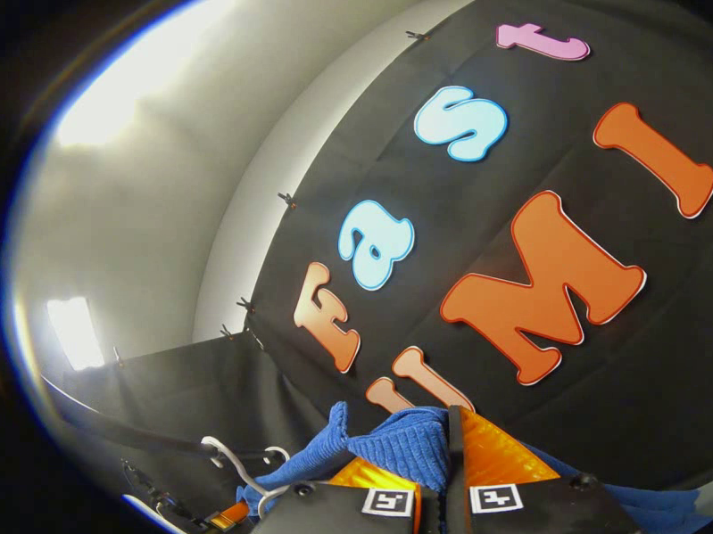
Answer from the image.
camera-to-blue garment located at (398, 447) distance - 8.7 centimetres
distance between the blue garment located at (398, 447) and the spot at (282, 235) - 99.2 centimetres
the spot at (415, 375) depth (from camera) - 69.0 centimetres
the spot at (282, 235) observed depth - 101.6 centimetres
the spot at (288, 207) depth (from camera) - 102.0 centimetres
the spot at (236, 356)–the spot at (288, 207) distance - 66.9 centimetres
